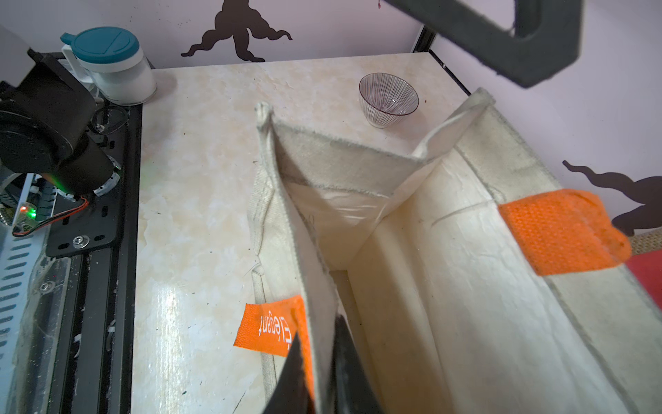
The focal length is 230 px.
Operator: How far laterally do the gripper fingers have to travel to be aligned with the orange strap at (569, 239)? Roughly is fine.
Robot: 12 cm right
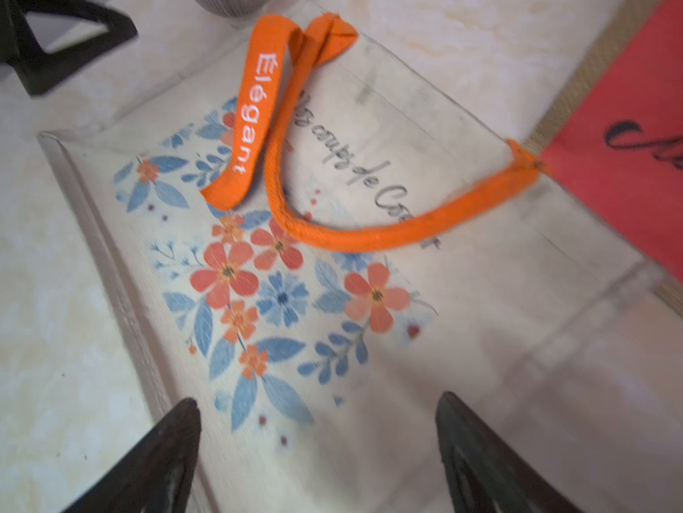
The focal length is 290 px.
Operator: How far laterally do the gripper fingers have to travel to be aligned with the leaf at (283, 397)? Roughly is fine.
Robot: 2 cm left
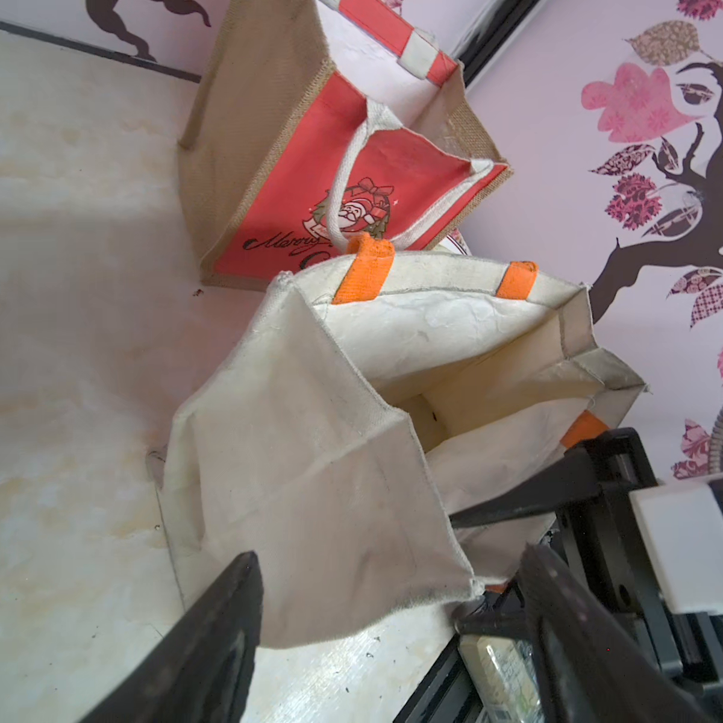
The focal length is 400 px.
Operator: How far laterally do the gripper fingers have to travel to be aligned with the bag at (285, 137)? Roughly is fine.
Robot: 8 cm left
